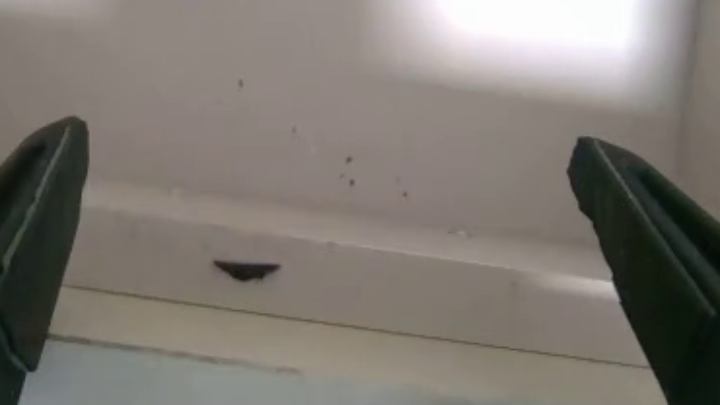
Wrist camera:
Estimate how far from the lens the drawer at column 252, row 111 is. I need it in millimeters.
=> 284 mm
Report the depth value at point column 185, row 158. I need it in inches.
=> 11.0 in
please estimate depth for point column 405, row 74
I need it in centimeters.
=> 29.1 cm
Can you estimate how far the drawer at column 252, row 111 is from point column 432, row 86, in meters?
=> 0.083 m
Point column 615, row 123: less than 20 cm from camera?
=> nope
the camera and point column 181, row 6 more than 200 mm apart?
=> yep
